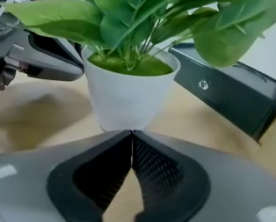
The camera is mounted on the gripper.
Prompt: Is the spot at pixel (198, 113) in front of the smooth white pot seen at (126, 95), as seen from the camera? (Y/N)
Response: N

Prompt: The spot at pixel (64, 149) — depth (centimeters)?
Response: approx. 7.7 centimeters

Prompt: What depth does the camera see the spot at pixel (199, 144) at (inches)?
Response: approx. 7.1 inches

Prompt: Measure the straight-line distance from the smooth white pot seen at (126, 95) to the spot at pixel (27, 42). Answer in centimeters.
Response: approx. 13.3 centimeters

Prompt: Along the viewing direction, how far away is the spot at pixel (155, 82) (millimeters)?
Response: approx. 121 millimeters

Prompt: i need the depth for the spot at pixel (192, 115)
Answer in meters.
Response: approx. 0.223 meters

